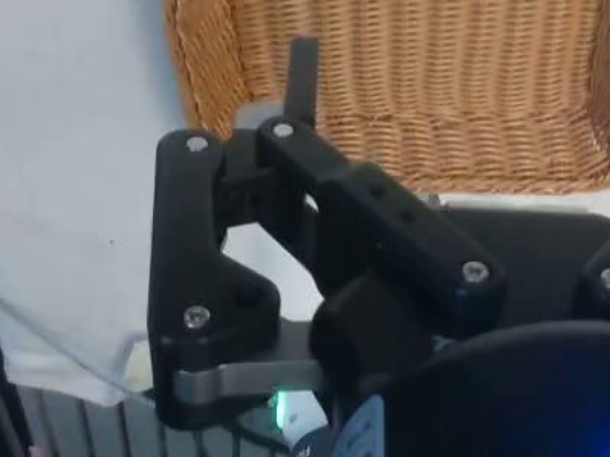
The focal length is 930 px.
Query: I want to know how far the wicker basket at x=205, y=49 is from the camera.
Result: approximately 58.7cm
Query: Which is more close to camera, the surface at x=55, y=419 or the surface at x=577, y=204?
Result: the surface at x=577, y=204
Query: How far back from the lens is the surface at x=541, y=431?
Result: approximately 10.6cm
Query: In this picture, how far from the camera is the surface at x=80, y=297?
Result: approximately 85.3cm
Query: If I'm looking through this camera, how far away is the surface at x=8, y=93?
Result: approximately 68.5cm
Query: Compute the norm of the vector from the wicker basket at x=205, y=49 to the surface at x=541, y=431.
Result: approximately 50.8cm
